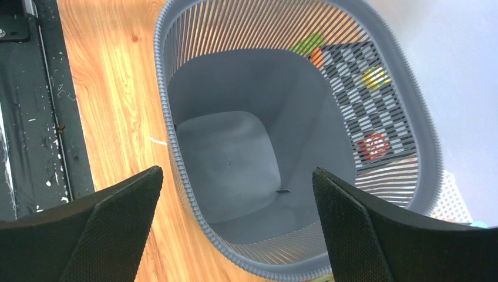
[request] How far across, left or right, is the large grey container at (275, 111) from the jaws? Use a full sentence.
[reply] Taken left-right from the claw, the large grey container at (275, 111) is located 0.058 m right.
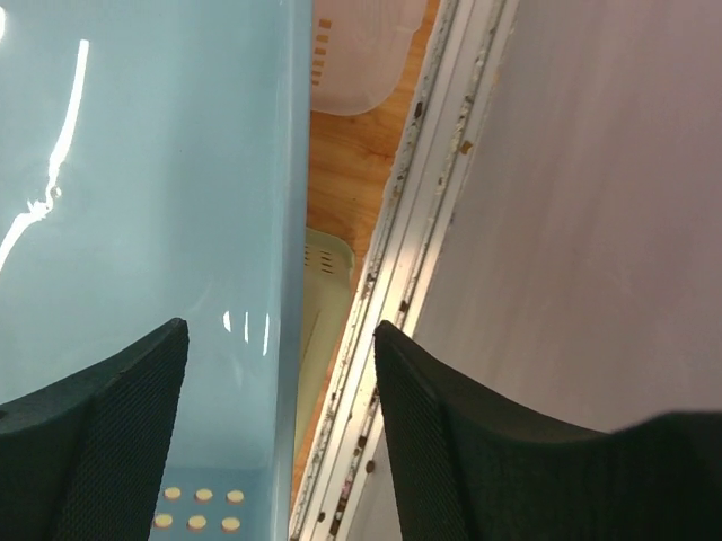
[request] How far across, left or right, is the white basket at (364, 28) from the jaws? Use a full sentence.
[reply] Taken left-right from the claw, the white basket at (364, 28) is located 0.042 m right.
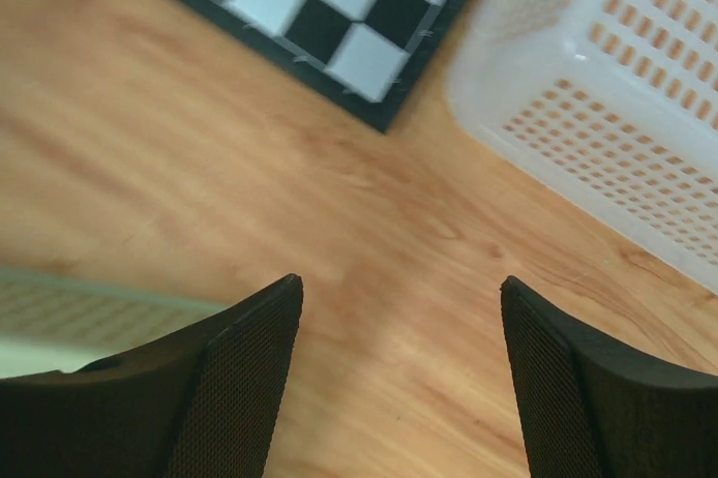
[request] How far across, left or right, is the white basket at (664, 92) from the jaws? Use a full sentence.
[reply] Taken left-right from the claw, the white basket at (664, 92) is located 0.124 m right.
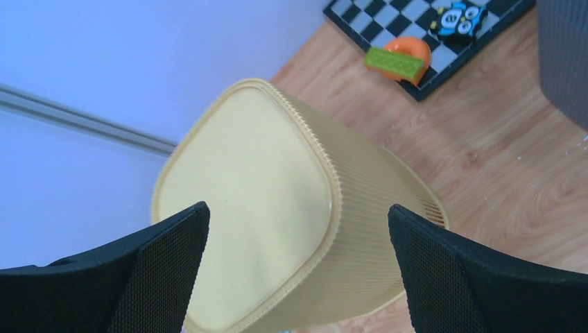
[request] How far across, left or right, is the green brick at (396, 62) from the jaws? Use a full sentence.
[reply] Taken left-right from the claw, the green brick at (396, 62) is located 0.149 m right.
